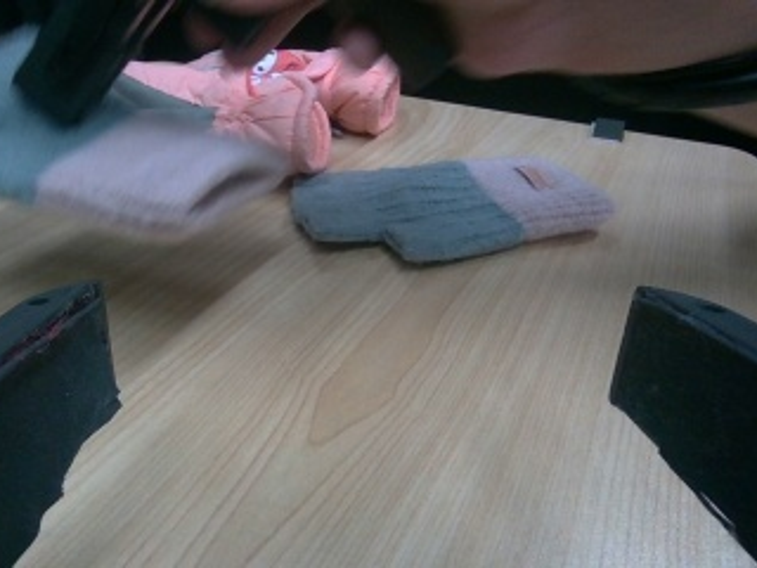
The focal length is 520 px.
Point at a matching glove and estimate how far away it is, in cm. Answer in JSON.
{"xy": [453, 211], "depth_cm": 26.6}
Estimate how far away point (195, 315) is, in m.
0.212
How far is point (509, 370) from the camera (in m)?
0.185
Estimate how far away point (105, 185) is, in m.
0.164
